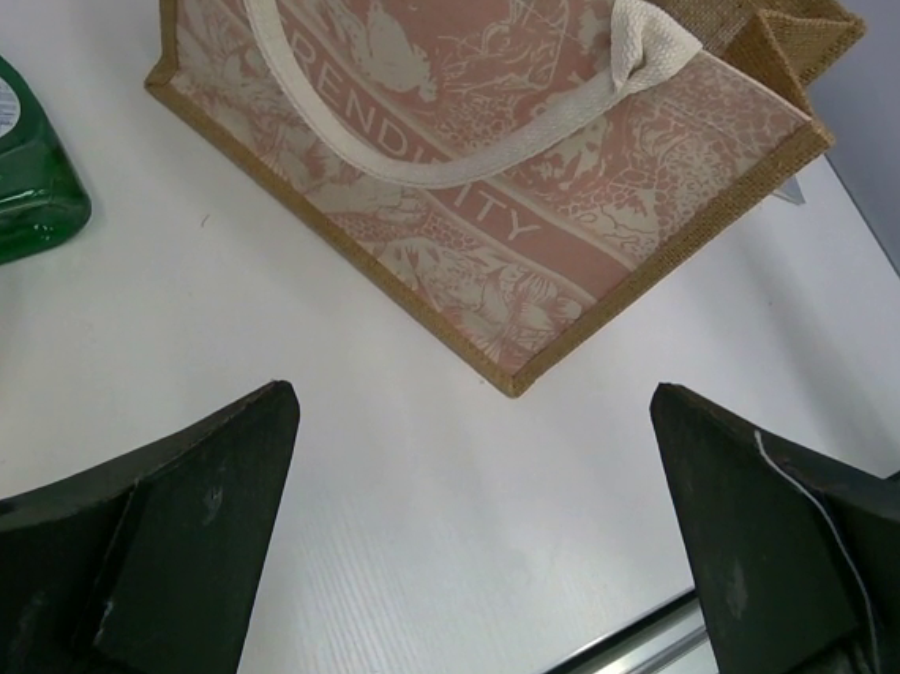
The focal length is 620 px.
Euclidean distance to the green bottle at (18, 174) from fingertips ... 30.3 cm
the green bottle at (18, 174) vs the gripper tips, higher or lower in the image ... higher
